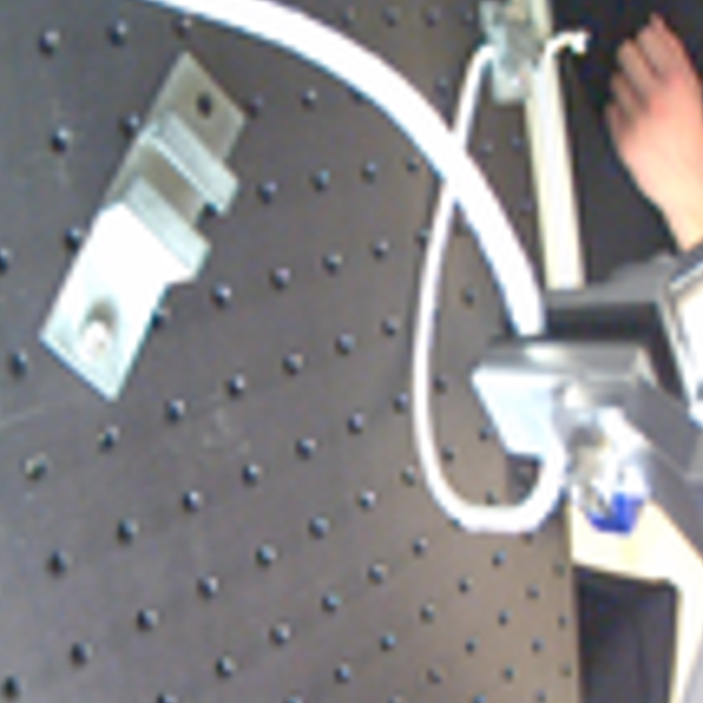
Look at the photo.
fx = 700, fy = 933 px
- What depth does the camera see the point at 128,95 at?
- 22.2 centimetres
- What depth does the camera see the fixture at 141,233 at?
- 20.3 centimetres
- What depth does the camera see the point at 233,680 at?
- 24.8 centimetres
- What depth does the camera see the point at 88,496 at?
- 21.5 centimetres
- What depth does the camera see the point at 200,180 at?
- 21.0 centimetres
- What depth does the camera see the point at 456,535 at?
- 32.0 centimetres
